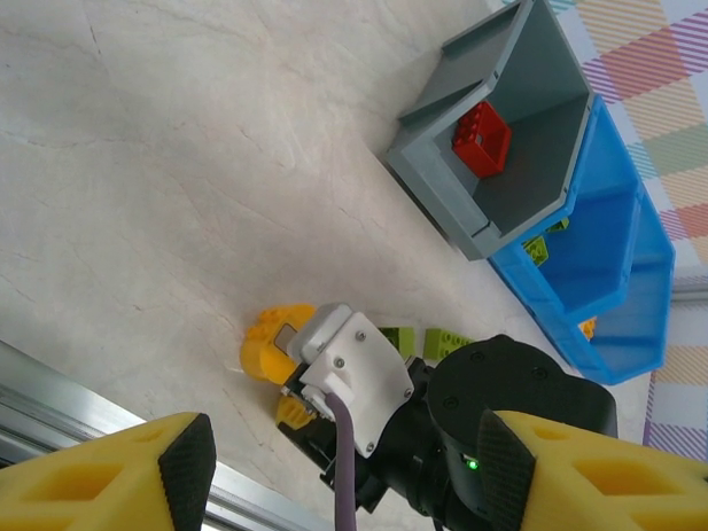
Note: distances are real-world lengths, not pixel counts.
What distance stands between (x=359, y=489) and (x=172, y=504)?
0.228 metres

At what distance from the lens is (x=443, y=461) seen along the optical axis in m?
0.243

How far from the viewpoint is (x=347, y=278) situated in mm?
408

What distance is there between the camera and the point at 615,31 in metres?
0.640

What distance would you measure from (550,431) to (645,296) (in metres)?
0.710

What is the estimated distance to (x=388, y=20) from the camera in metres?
0.485

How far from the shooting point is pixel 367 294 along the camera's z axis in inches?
16.60

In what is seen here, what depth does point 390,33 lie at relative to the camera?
1.592ft

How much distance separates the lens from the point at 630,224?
57.9cm

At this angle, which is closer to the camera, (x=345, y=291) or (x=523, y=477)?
(x=523, y=477)

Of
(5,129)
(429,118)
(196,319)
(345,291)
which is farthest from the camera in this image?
(429,118)

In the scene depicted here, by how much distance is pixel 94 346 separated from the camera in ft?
0.885

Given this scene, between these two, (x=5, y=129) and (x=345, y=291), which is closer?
(x=5, y=129)

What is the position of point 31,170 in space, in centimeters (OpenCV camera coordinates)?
(-19.0, -5.6, 25.8)

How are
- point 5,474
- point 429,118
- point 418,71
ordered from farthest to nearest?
point 418,71
point 429,118
point 5,474

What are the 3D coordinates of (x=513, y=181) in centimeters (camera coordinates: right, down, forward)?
(18.1, -9.5, 51.6)

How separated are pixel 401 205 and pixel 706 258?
0.792 m

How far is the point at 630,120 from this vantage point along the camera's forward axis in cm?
73.6

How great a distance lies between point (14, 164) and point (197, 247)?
117 mm

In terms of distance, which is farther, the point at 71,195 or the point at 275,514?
the point at 275,514

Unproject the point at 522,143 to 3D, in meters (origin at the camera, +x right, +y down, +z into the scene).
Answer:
(0.206, -0.149, 0.554)

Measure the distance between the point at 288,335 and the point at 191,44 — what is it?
0.753 ft

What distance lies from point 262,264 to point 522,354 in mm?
216
